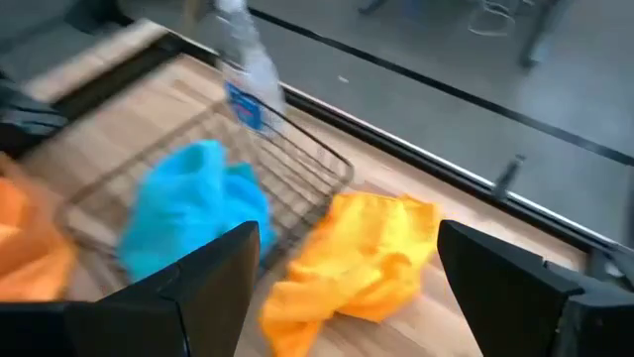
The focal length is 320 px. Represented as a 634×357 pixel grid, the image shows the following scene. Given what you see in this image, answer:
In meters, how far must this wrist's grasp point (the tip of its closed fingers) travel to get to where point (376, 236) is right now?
0.362

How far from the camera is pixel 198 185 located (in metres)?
0.384

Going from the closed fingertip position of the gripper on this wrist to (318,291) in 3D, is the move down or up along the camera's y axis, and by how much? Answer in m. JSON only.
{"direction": "down", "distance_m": 0.115}

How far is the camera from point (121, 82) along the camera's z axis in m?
0.669

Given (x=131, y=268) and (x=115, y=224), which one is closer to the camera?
(x=131, y=268)

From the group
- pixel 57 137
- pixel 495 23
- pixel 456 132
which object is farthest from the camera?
pixel 495 23

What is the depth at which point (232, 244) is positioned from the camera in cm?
8.5

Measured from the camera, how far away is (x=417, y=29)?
2373 millimetres

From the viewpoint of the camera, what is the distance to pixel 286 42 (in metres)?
2.293

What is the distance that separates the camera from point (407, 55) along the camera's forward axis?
7.213 ft

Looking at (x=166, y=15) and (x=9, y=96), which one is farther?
(x=166, y=15)

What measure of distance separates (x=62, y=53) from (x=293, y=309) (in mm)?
2658

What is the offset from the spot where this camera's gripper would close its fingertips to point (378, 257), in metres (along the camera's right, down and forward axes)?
(0.061, 0.082, 0.304)

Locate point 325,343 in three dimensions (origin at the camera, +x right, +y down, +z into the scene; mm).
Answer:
(2, 205, 399)

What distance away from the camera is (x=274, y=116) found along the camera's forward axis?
0.550m

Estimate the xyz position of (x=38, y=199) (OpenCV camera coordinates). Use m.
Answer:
(-0.465, 0.034, 0.519)

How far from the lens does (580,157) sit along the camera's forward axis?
1683 millimetres

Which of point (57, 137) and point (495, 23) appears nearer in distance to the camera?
point (57, 137)

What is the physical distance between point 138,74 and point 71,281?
0.442m

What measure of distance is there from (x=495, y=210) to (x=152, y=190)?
0.493 metres

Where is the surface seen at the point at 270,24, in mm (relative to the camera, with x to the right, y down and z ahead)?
(-398, -1169, 2427)

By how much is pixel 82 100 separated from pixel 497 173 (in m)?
1.698

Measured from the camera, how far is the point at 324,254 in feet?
1.465

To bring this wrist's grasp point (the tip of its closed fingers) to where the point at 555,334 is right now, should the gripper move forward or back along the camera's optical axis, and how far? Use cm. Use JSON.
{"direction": "back", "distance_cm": 4.9}

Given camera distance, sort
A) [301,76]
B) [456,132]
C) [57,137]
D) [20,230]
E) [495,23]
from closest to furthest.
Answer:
[20,230] < [57,137] < [456,132] < [301,76] < [495,23]

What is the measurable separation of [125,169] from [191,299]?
1.917 feet

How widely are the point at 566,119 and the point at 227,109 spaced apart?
2.001 m
